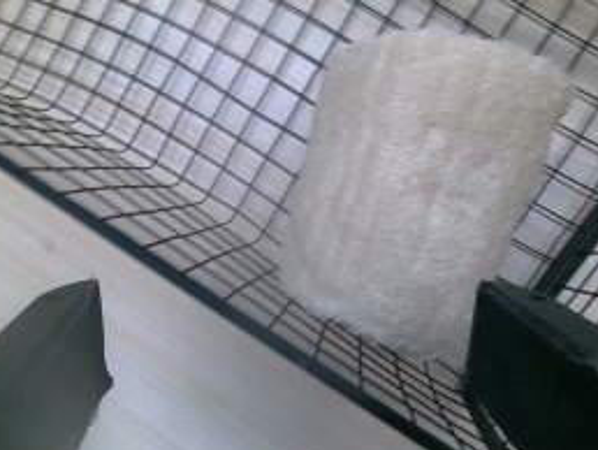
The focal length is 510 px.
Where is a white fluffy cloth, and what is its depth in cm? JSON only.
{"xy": [443, 105], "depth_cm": 11.8}
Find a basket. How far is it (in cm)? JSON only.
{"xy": [133, 103], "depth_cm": 20.7}
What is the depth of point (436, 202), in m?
0.124
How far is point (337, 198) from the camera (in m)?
0.133
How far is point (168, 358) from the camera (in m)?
0.212
